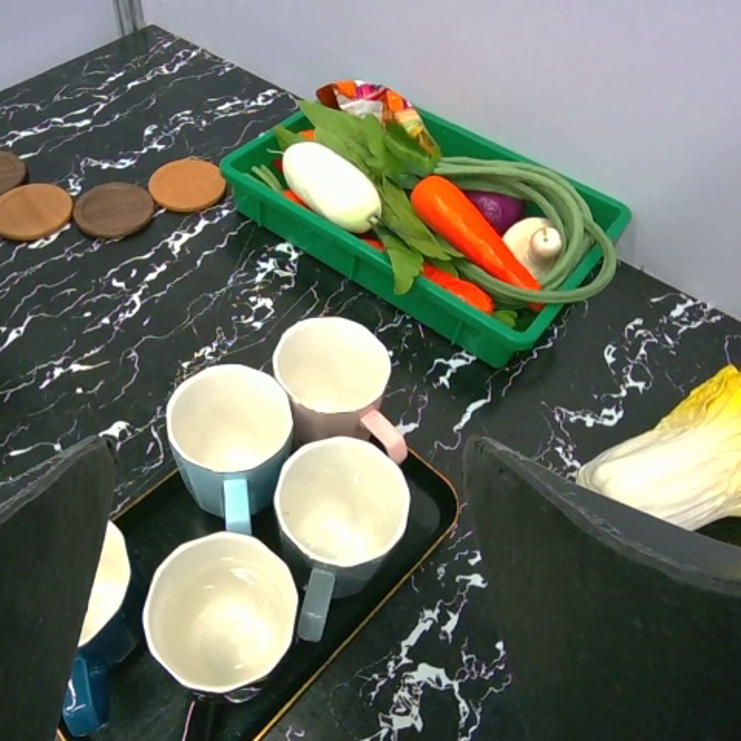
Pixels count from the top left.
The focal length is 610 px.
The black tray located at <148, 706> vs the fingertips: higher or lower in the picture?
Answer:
lower
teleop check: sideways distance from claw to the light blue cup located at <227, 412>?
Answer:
4.6 cm left
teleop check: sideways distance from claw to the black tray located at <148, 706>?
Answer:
9.7 cm left
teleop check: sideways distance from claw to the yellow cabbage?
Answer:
30.2 cm right
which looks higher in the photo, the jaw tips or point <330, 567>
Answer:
the jaw tips
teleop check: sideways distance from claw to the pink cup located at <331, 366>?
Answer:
2.7 cm right
